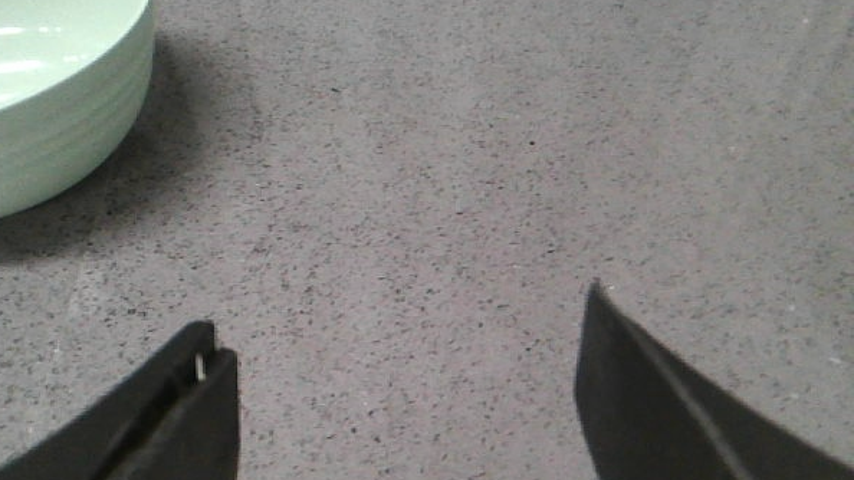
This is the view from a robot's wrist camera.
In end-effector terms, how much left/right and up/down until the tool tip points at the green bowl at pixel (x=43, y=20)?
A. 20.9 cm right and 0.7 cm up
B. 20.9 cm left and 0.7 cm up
B
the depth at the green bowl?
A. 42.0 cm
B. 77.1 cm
A
